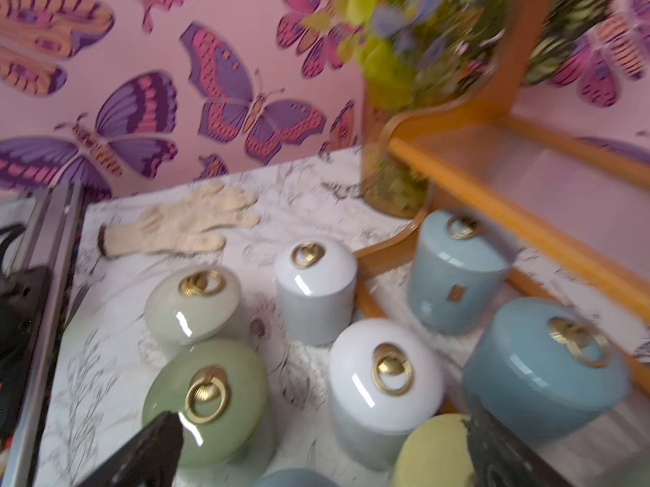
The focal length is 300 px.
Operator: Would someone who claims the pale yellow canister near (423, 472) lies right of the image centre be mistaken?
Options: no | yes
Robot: no
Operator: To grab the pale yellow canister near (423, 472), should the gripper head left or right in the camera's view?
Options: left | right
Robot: right
